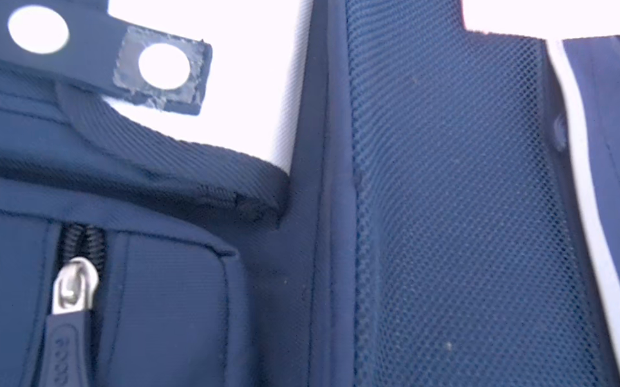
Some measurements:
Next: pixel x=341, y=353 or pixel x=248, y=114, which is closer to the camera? pixel x=341, y=353
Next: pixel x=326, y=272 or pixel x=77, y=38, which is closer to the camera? pixel x=326, y=272
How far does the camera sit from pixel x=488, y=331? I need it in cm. 10.5
